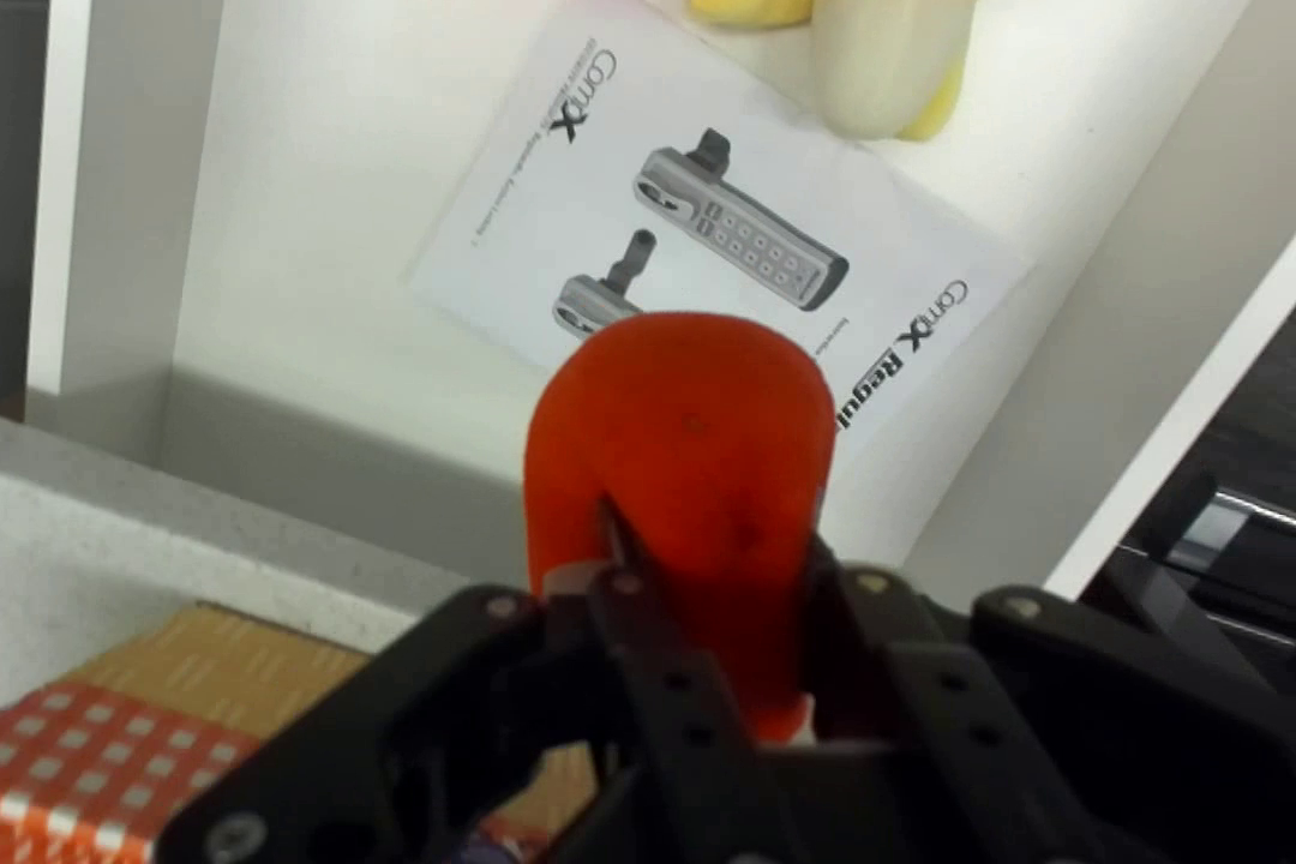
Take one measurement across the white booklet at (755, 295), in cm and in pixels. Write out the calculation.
Actual span ≈ 21.5 cm
Edge pixels: (496, 123), (909, 397)
Apparent span = √((909 - 496)² + (397 - 123)²) = 496 px
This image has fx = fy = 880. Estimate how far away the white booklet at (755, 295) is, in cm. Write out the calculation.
Distance = focal length · actual span / apparent span = 880 · 21.5 / 496 = 38.1 cm
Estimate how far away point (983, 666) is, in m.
0.10
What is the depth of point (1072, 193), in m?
0.35
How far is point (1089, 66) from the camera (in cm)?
32.8
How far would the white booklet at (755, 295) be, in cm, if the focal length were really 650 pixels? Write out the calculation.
Distance = focal length · actual span / apparent span = 650 · 21.5 / 496 = 28.2 cm
